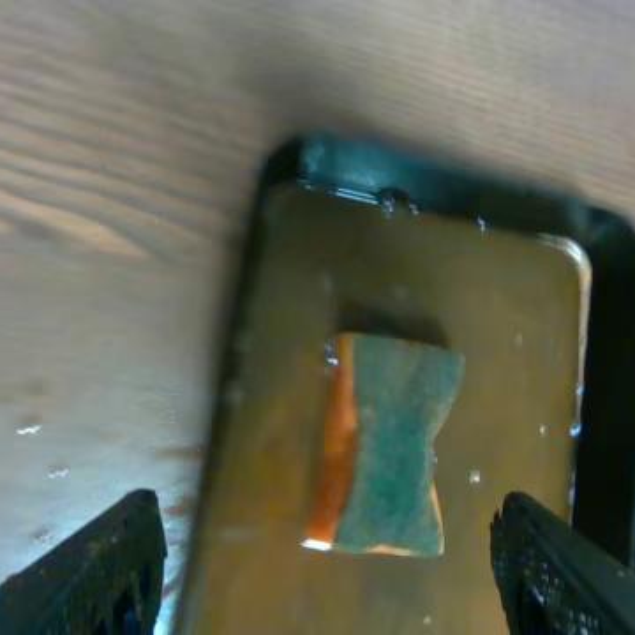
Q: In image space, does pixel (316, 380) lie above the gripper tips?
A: yes
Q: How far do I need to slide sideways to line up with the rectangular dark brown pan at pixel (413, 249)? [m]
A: right by 0.042
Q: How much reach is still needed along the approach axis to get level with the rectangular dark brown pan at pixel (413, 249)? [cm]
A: 19.9
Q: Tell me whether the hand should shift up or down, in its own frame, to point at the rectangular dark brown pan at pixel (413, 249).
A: down
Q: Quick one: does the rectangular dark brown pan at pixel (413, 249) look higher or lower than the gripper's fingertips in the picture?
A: higher
